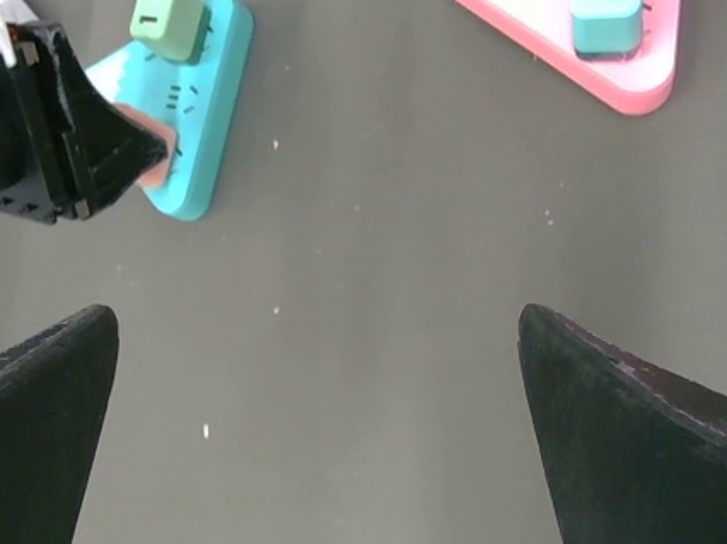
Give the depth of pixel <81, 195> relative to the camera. 33.4 centimeters
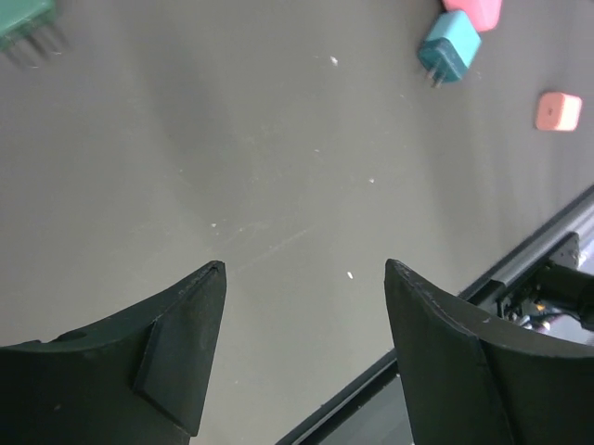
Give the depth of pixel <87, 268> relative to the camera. 22.4 centimeters
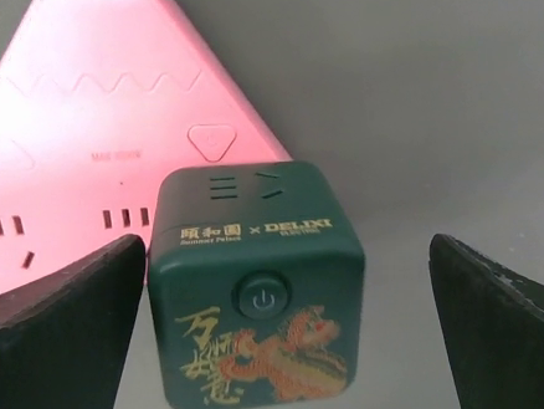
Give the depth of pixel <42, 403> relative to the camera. 9.4 centimeters
